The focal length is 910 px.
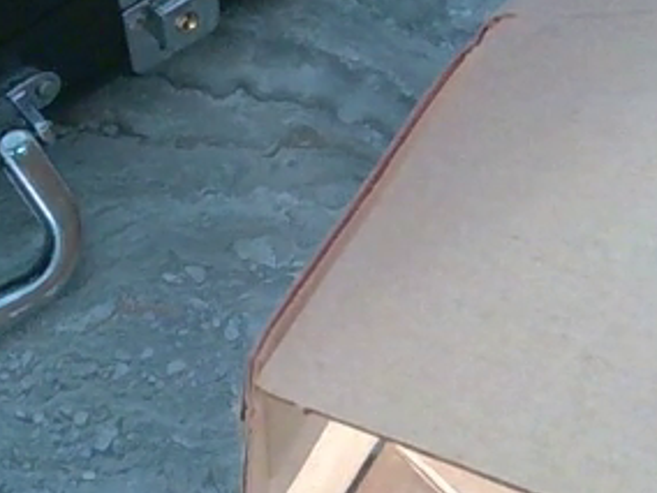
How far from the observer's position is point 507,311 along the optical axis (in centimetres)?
7.3

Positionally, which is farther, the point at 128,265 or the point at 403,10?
the point at 403,10

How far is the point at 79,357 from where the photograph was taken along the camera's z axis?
0.681 feet

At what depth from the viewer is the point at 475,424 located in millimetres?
68

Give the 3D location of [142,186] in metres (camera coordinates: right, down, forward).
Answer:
(-0.047, -0.015, 0.228)

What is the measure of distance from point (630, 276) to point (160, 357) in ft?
0.50

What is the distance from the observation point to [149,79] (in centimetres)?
24.2

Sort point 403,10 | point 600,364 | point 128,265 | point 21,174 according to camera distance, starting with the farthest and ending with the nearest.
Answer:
1. point 403,10
2. point 128,265
3. point 21,174
4. point 600,364

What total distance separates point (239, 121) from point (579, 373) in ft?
0.59

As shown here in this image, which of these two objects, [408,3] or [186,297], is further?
[408,3]

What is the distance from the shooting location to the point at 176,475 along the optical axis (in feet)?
0.65

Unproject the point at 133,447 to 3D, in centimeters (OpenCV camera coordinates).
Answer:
(-4.4, 4.5, 19.9)

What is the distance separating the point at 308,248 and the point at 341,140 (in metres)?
0.03

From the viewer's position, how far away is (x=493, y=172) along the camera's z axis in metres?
0.08

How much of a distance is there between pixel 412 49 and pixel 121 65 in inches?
3.13

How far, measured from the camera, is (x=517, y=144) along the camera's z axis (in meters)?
0.08

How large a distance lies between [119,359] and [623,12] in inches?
5.88

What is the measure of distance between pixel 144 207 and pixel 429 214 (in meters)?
0.15

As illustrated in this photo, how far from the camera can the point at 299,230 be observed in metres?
0.23

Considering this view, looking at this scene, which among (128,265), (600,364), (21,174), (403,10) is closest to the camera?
(600,364)

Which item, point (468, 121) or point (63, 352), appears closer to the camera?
point (468, 121)

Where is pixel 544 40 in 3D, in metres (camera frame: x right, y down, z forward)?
(0.020, -0.020, 0.090)

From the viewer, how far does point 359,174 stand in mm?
234
